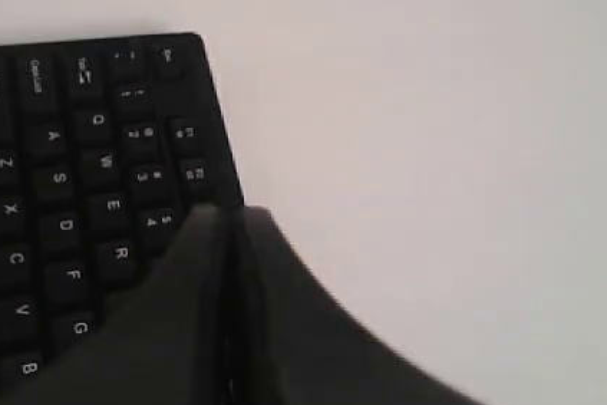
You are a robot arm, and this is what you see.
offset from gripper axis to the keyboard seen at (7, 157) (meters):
left 0.08, down 0.04
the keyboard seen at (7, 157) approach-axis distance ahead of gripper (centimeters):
15
